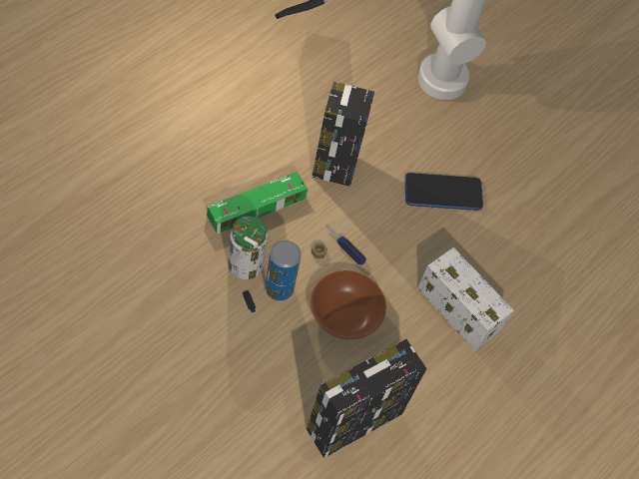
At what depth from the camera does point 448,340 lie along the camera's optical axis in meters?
1.821

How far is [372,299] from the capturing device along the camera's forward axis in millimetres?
1825

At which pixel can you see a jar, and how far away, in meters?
(247, 247), 1.733 meters

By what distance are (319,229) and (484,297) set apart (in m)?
0.340

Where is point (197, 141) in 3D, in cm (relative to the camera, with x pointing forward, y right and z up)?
(197.2, -23.8, 19.1)

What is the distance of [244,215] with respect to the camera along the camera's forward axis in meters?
1.865

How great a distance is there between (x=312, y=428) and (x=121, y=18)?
0.967 metres

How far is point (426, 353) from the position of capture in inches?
71.00

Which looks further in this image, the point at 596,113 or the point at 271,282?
the point at 596,113

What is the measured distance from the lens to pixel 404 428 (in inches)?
68.06

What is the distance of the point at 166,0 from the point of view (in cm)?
214.0

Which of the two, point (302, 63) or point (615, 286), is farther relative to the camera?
point (302, 63)

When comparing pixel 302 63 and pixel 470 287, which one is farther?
pixel 302 63

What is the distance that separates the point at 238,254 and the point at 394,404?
14.73 inches

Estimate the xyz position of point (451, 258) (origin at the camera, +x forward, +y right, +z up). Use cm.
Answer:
(180.0, 23.5, -3.5)

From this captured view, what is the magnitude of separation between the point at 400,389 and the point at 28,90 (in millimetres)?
961

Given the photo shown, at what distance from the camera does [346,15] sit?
2.178 meters

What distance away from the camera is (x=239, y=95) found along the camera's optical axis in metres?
2.039
